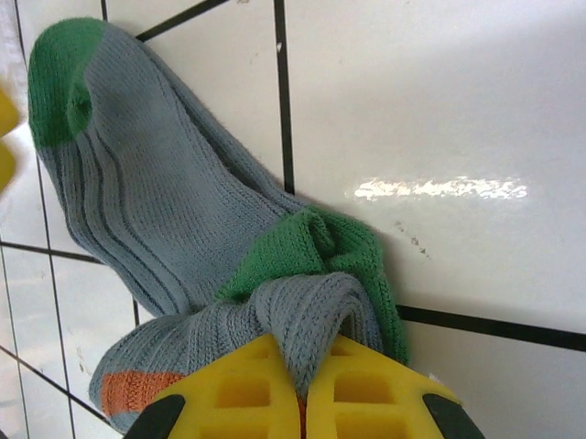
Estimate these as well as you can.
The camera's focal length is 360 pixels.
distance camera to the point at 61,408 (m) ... 0.260
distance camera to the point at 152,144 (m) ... 0.142
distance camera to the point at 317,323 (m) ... 0.077
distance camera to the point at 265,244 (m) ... 0.102
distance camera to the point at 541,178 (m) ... 0.076
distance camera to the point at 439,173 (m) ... 0.088
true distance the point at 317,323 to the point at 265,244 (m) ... 0.032
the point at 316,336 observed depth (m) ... 0.075
